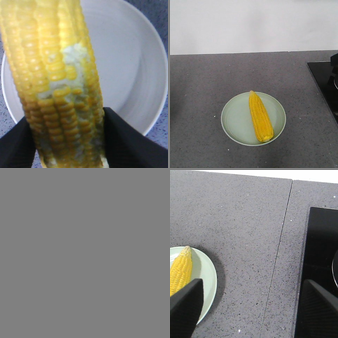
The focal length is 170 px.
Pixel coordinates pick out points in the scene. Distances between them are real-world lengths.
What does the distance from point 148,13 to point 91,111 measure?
17.5 centimetres

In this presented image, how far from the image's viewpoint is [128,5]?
189 millimetres

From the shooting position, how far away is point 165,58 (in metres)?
0.186

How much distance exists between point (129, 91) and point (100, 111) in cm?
12.1

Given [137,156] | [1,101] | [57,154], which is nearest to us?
[137,156]

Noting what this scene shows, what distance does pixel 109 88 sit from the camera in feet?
0.711

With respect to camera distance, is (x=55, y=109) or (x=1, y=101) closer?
(x=55, y=109)

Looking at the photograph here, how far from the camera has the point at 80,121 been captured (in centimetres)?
8.8

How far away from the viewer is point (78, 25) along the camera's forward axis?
0.261ft

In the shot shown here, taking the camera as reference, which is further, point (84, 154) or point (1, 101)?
point (1, 101)

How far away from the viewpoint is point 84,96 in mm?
86

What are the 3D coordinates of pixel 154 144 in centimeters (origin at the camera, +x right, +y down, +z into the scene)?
(3.0, 2.6, 7.8)

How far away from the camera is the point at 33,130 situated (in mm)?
91

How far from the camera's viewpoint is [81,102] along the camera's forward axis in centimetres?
8.6

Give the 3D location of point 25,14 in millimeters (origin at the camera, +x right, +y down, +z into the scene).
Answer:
(-24, -29, 69)

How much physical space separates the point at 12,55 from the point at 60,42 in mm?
23

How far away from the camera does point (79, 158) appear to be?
0.311 ft

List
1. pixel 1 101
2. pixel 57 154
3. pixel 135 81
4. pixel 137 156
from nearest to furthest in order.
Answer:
pixel 137 156 < pixel 57 154 < pixel 135 81 < pixel 1 101

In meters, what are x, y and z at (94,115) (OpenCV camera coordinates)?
(0.006, 0.017, 0.093)

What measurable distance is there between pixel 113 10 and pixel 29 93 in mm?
159

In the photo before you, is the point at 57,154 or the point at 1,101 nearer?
the point at 57,154

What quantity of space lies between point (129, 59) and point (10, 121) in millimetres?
184

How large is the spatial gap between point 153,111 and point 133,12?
0.108 metres
